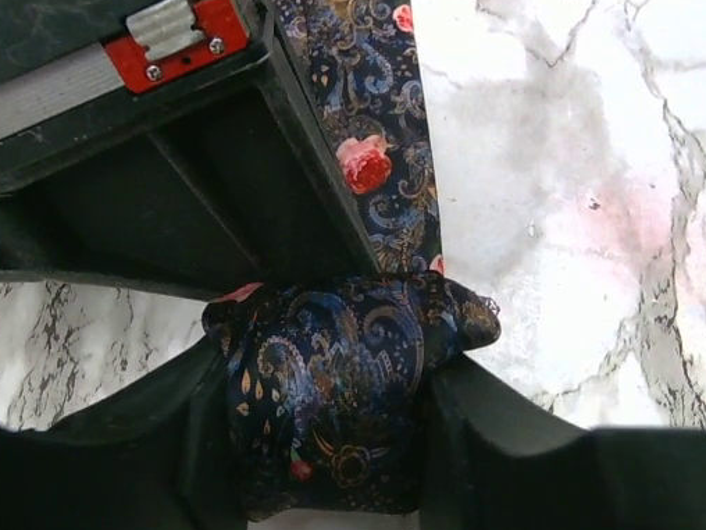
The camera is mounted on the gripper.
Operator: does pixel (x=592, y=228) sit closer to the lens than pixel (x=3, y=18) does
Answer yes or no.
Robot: No
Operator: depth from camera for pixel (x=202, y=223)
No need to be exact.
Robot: Its depth is about 12 cm.
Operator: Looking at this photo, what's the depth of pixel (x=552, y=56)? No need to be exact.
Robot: 18 cm, roughly.
